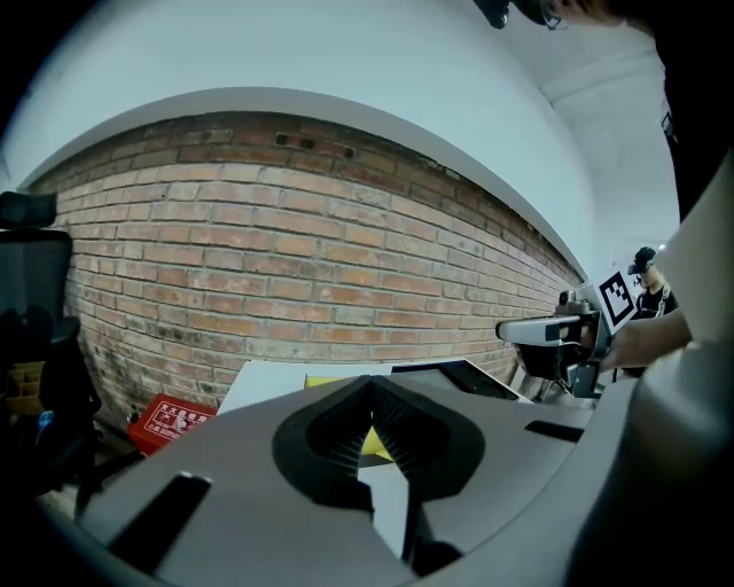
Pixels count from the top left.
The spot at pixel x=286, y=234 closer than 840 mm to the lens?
yes
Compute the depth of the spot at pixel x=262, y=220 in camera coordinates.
382 mm
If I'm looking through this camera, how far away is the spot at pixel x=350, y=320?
496 mm
